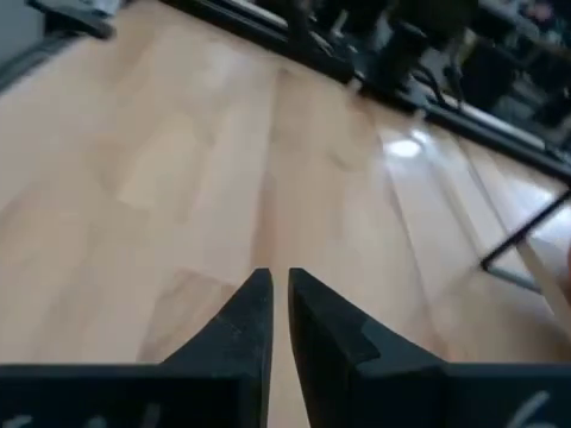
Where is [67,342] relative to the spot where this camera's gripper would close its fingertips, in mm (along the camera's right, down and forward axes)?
(-94, 37, 48)

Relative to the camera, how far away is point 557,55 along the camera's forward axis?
3.707 m

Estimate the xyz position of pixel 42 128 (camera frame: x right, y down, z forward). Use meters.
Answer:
(-0.160, -0.056, 0.239)

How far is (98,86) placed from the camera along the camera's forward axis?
29.8cm

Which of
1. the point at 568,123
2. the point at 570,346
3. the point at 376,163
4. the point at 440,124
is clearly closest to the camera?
the point at 570,346

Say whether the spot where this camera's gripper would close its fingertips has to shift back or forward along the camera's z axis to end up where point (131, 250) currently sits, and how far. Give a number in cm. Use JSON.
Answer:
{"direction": "forward", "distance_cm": 9.6}

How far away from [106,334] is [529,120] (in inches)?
169.72

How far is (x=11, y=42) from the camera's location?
28.7cm

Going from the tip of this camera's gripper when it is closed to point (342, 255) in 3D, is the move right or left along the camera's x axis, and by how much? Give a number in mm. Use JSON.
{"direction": "right", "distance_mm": 40}

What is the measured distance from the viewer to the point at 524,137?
69.7cm

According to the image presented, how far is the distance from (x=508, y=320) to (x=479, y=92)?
13.239 ft

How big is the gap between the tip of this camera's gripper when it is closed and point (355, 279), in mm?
171

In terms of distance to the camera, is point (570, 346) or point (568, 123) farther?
point (568, 123)

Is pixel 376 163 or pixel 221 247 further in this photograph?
pixel 376 163

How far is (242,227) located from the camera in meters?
0.258

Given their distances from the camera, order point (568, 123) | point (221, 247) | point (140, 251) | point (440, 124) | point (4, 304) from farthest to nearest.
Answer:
point (568, 123)
point (440, 124)
point (221, 247)
point (140, 251)
point (4, 304)

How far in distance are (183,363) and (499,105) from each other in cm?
440.1

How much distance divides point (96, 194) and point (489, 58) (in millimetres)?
4189

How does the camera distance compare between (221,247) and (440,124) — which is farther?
(440,124)

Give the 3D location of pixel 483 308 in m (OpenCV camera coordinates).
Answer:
(0.154, 0.074, 0.317)

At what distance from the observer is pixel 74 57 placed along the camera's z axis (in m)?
0.311

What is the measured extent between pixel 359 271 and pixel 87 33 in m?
0.327

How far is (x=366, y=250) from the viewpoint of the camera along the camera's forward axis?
0.994ft

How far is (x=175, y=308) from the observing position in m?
0.193

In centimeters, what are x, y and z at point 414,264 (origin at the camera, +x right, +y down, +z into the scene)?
(10.1, 4.0, 31.7)

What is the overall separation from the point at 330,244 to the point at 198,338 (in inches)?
8.94

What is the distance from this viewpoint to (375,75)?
21.70 inches
